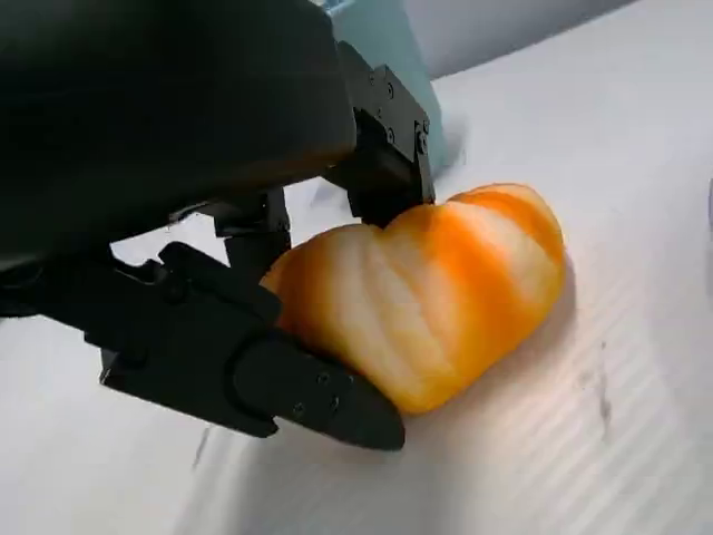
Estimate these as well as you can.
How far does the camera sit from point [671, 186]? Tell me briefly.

The scene depth at point [671, 186] is 16.1 cm.

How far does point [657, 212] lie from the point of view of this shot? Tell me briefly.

The distance between the lens and point [657, 212] is 15.5 cm.

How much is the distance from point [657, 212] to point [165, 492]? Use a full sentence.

The real-world distance between point [657, 212] and point [165, 492] is approximately 21.7 cm.

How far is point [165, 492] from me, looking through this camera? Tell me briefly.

Measured from the camera, point [165, 492] is 17.6 cm away.

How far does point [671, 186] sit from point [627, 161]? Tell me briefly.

The distance of point [627, 161] from point [671, 186] is about 2.5 cm.

